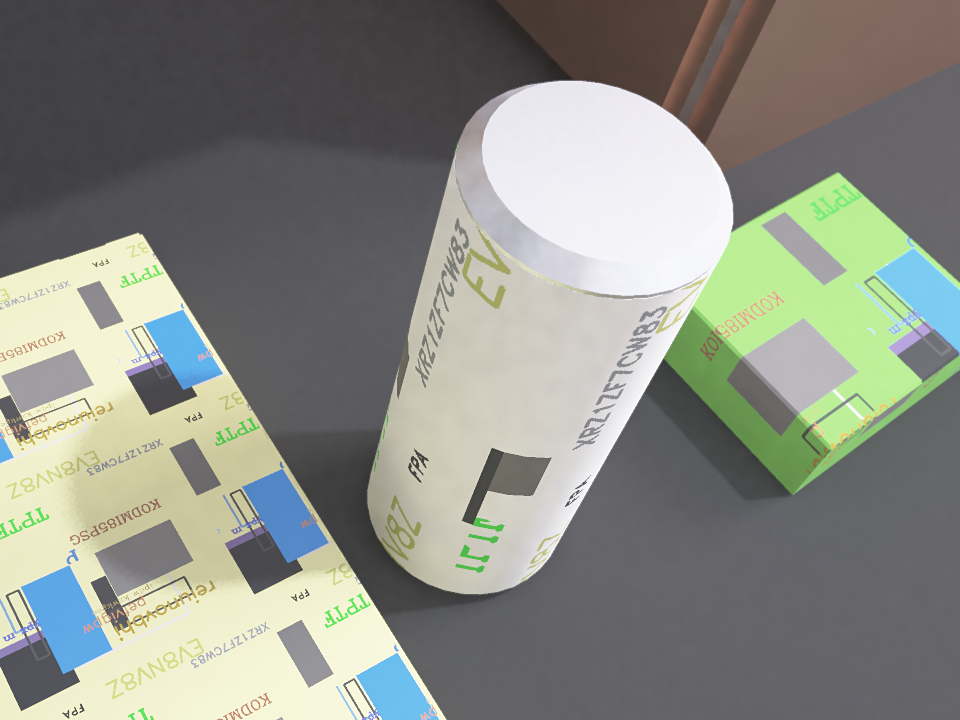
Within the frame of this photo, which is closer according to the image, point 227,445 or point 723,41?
point 227,445

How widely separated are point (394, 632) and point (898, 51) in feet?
0.95

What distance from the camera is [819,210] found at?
0.38m

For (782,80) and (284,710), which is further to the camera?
(782,80)

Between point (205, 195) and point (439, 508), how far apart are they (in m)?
0.15

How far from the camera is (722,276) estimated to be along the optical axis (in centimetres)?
35.8

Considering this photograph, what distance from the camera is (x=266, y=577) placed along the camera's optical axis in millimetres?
270

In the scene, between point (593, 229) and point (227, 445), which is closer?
point (593, 229)

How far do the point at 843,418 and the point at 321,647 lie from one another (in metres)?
0.16

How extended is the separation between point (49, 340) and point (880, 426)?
240mm

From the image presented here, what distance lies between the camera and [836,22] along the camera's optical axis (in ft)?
1.27

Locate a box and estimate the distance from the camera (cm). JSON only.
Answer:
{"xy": [818, 330], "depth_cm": 35.3}

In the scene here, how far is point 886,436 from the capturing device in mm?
370

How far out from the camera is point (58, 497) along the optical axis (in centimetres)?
27.1

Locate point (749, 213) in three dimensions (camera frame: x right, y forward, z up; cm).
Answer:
(9.3, 41.5, 5.1)

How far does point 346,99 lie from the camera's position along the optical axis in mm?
407

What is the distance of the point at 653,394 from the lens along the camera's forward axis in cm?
36.1

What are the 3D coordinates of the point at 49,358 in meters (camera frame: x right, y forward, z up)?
(-0.105, 0.291, 0.000)
